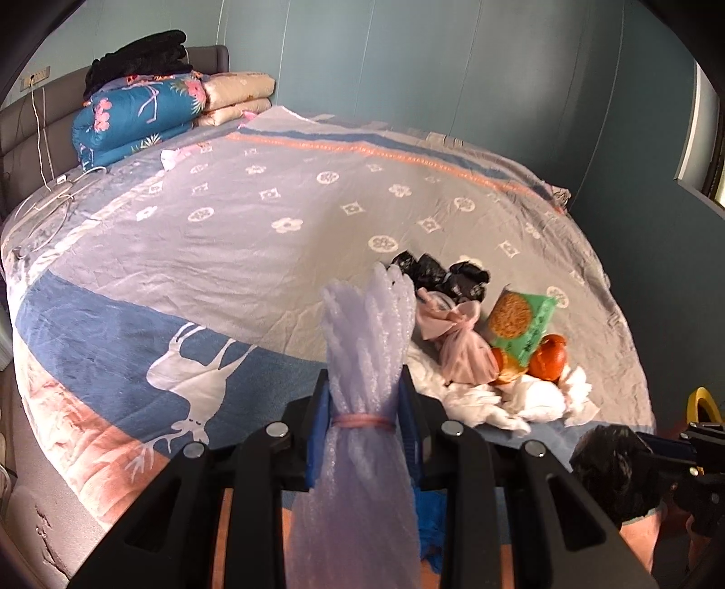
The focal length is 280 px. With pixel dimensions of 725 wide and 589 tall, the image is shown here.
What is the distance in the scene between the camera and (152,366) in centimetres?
19.5

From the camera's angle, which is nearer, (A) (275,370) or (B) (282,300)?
(A) (275,370)

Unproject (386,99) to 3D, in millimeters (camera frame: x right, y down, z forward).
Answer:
(142, -1242, 1321)

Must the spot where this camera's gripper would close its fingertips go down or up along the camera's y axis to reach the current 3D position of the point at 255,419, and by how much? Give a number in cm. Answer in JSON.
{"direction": "down", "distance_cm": 4.9}

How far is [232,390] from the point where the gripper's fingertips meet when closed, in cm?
13.2

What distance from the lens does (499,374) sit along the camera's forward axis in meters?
0.233

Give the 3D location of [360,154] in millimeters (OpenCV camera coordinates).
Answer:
(-6, -395, 640)

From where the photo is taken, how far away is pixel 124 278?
269 mm

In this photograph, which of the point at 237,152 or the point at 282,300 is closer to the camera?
the point at 282,300

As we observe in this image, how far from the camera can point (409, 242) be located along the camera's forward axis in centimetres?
41.1

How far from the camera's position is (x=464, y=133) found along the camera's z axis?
1311 mm

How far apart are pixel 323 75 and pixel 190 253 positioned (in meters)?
1.712

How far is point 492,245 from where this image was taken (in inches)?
17.20

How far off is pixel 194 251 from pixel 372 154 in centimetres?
52.6

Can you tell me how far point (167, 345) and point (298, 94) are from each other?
1921mm

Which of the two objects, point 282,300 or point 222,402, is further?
point 282,300

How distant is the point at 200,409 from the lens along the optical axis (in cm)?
17.8

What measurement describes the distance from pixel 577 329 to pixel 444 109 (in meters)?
1.504

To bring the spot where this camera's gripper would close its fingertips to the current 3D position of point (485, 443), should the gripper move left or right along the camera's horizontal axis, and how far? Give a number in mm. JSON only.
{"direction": "right", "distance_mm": 37}

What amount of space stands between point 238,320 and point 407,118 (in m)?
1.630

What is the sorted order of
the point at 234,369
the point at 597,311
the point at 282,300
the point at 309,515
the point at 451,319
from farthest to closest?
the point at 597,311
the point at 282,300
the point at 451,319
the point at 234,369
the point at 309,515

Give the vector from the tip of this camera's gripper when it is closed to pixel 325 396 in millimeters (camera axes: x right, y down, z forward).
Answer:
(-14, -1, -29)

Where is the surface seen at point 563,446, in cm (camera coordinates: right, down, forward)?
(19.5, 13.5, 19.4)

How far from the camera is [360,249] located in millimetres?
380

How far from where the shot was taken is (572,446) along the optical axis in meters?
0.193

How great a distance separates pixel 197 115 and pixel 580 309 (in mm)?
1663

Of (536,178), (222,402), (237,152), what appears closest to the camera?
(222,402)
